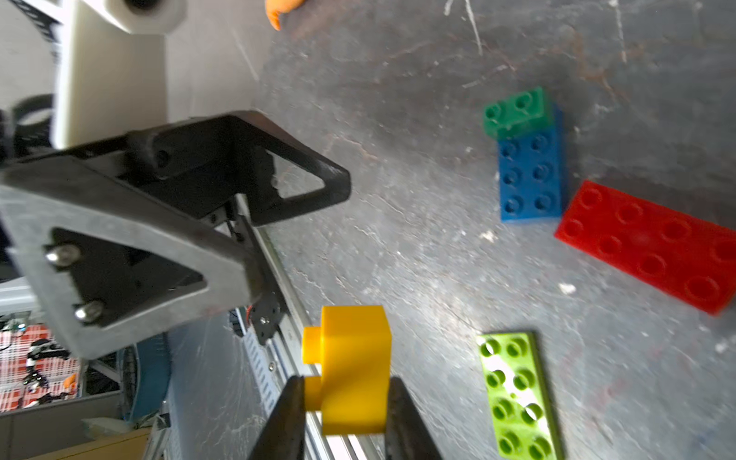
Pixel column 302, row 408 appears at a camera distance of 85 millimeters.
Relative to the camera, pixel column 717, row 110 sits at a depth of 149 millimeters.
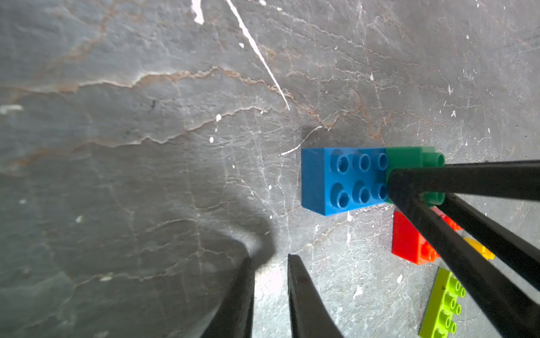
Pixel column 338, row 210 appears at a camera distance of 100 millimeters.
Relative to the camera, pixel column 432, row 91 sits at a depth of 180 millimeters.
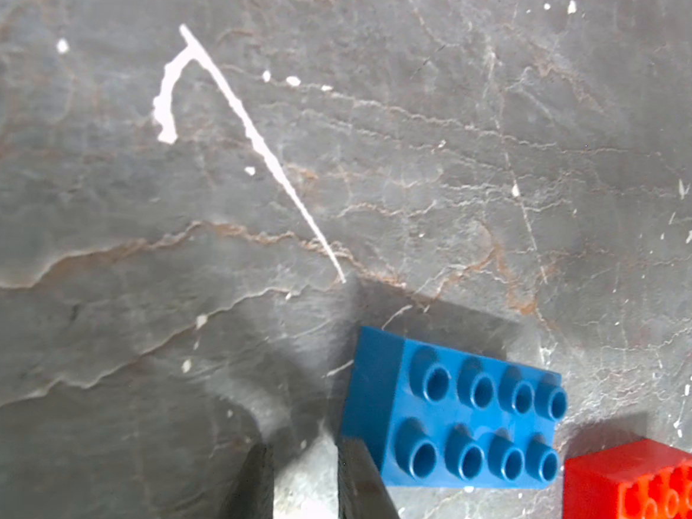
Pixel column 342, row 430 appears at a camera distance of 108 millimeters.
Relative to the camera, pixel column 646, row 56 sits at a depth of 198 millimeters.
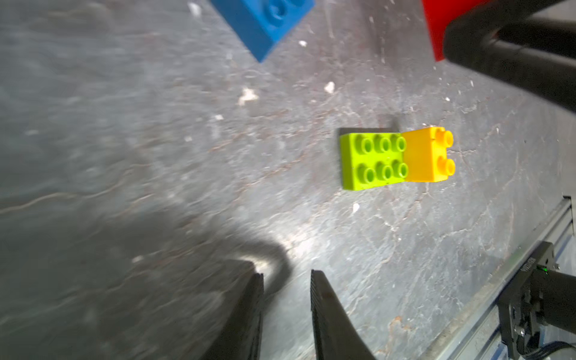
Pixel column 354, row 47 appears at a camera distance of 131 millimeters.
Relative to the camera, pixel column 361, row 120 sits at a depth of 133 millimeters.
